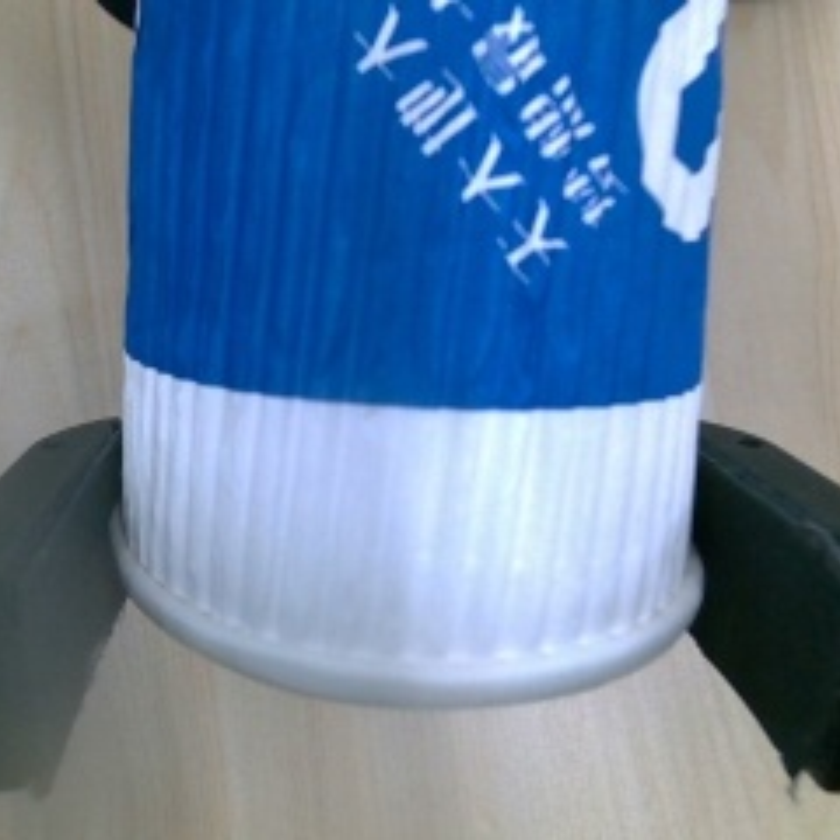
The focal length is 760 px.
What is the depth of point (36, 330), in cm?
17.6
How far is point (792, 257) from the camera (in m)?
0.186
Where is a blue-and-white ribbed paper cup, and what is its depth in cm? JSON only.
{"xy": [421, 166], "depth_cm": 5.9}
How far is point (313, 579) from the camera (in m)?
0.066
